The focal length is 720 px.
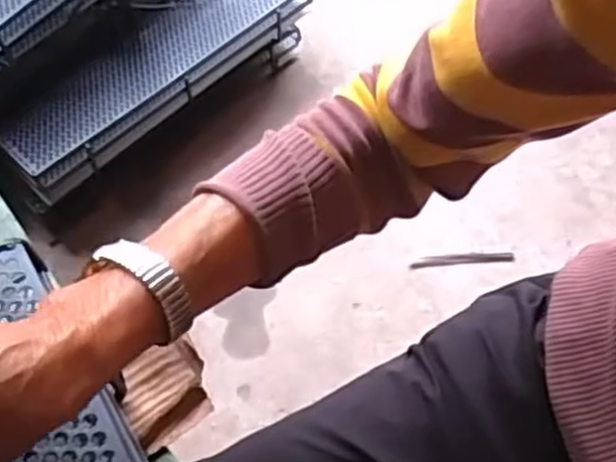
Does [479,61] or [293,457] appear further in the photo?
[293,457]

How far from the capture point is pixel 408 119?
0.367 meters

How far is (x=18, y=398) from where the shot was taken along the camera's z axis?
278mm

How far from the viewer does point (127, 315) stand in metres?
0.315

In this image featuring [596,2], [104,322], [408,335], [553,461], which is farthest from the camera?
[408,335]

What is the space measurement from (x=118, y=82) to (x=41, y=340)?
1023 millimetres

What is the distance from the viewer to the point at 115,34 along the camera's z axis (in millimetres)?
1286

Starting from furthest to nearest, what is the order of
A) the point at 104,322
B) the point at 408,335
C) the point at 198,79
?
the point at 198,79, the point at 408,335, the point at 104,322

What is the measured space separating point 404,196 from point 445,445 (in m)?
0.188

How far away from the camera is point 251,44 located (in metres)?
1.347

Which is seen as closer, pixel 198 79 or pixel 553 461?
pixel 553 461

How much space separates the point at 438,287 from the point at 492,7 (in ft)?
2.986

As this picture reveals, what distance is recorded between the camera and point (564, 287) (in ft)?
1.592

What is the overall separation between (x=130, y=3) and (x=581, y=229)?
2.848 feet

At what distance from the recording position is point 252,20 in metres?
1.372

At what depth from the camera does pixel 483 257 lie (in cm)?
119.7

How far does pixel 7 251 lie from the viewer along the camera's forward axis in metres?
0.441

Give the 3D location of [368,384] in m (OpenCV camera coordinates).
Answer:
(0.046, 0.118, 0.556)

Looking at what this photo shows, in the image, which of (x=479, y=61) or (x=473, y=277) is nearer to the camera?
(x=479, y=61)

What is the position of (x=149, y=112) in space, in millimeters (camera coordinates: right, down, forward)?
(-270, -202, 1223)

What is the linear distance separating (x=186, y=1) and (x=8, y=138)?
435 millimetres

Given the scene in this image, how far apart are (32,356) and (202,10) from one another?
1.171m

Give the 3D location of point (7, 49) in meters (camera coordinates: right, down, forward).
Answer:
(-0.471, -0.285, 1.114)
